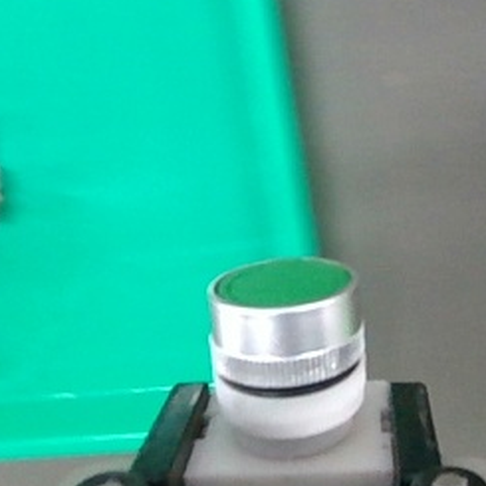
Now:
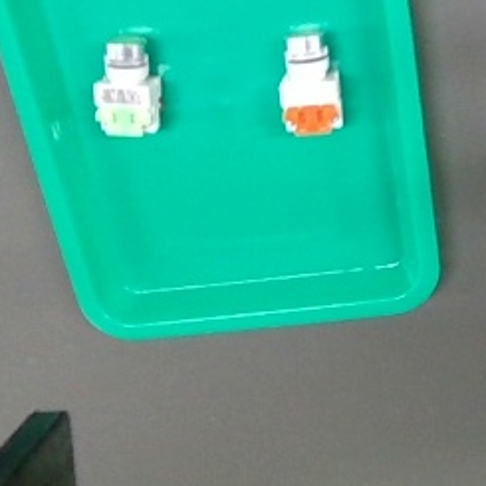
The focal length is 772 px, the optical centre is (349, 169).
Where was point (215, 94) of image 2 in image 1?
[61, 183]
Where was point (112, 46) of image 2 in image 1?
out of view
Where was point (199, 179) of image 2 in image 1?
[49, 279]
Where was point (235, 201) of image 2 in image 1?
[94, 305]
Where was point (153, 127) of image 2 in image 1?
out of view
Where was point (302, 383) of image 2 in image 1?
out of view
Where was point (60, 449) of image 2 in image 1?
on the gripper
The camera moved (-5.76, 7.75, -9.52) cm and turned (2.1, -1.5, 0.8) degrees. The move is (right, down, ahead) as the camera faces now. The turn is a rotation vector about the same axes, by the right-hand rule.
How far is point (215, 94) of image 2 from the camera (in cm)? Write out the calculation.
Match in image 1: (61, 183)
Lens distortion: small
Corrected for the turn = (61, 183) rotated by (-2.1, 1.5, -0.8) degrees = (84, 215)
Parallax in x = 84 − 215 = -131 px
Pixels from centre = 84 − 349 = -265 px
Depth = (focal length × move right − pixels from centre × move ahead) / parallax = (772 × (-5.76) − (-265) × (-9.52)) / (-131) = (-4446.72 − 2522.8) / (-131) = -6969.52 / (-131) = 53.2 cm
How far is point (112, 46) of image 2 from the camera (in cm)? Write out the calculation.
Match in image 1: out of view, so can't triangulate
Estimated depth ≈ 49.1 cm
